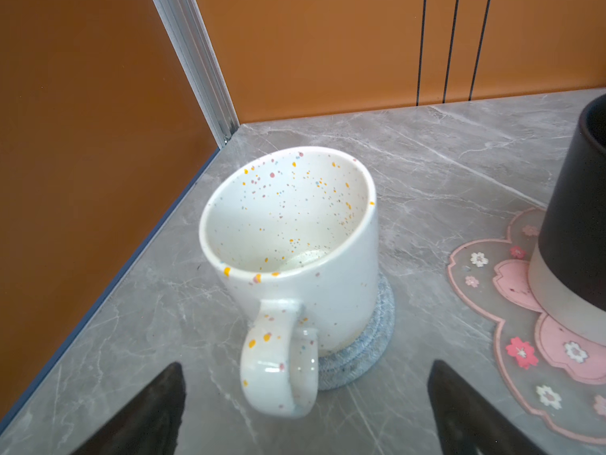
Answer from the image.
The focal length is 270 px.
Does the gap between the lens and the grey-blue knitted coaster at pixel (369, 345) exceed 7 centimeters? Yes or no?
Yes.

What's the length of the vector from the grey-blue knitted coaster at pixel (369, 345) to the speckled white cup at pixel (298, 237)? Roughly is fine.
Straight line: 9 centimeters.

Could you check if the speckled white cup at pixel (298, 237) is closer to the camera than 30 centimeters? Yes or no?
Yes.

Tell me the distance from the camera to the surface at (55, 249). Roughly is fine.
Estimated at 27 centimeters.

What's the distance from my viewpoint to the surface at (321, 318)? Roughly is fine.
I'd say 13 centimeters.

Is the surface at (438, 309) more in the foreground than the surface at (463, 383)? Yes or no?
No.

